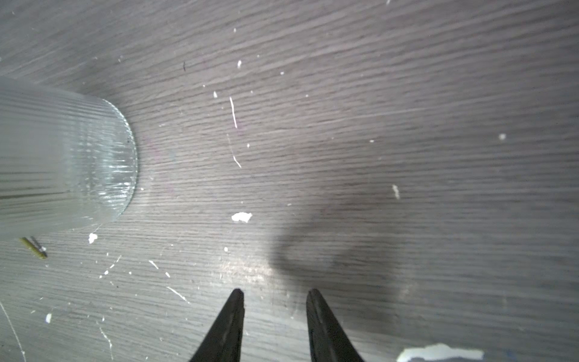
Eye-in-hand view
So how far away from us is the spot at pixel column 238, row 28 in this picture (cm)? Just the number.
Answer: 11.2
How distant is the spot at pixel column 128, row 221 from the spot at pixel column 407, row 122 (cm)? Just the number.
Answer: 18.4
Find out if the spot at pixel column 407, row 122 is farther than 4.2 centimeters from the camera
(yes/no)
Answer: Yes
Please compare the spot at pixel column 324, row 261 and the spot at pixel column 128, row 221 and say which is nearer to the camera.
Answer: spot at pixel column 324, row 261
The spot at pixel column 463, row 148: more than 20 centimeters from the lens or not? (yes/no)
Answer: No
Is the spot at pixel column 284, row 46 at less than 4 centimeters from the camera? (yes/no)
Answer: No
